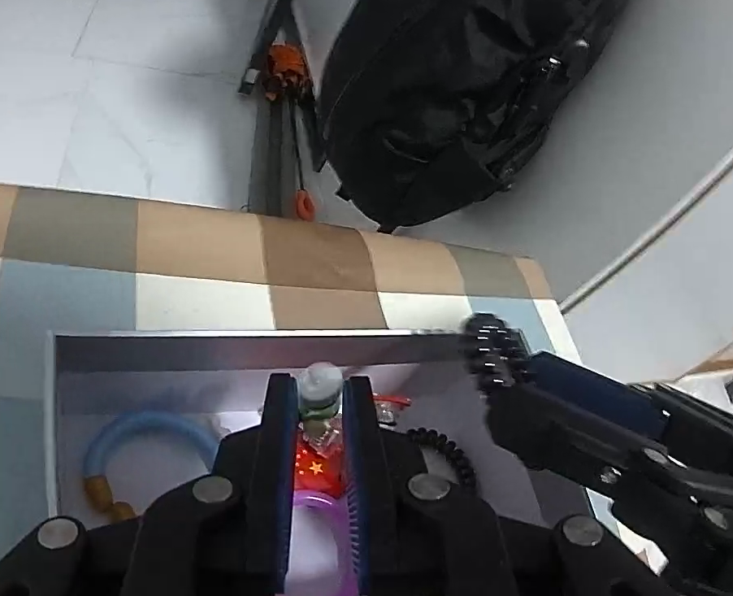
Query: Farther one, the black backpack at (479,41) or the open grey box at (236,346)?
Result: black backpack
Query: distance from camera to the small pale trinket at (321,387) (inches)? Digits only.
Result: 4.9
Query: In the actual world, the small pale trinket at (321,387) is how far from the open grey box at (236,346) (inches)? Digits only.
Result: 1.5
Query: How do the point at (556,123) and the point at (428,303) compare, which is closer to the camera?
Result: point at (428,303)
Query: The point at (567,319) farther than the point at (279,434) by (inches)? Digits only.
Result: 16.0
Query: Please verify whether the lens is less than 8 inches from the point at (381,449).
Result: Yep.
